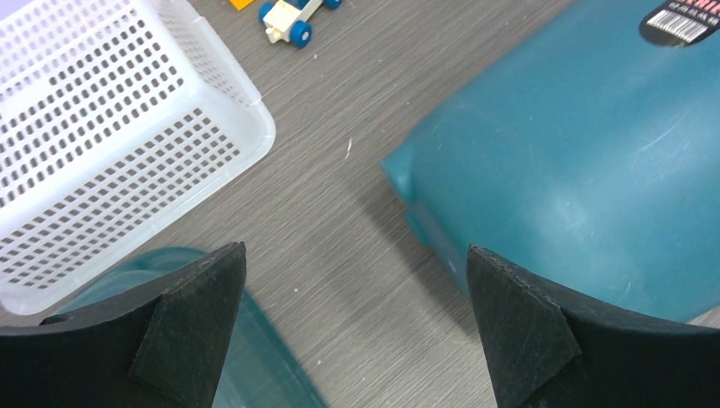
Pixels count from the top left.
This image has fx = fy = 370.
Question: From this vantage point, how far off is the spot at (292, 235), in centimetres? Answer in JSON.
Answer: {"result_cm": 39.0}

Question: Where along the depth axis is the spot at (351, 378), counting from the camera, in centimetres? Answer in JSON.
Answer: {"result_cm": 35.2}

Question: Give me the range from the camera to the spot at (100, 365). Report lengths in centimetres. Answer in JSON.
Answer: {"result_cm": 6.7}

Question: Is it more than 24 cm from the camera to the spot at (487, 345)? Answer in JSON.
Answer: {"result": false}

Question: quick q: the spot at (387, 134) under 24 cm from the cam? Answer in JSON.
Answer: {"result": false}

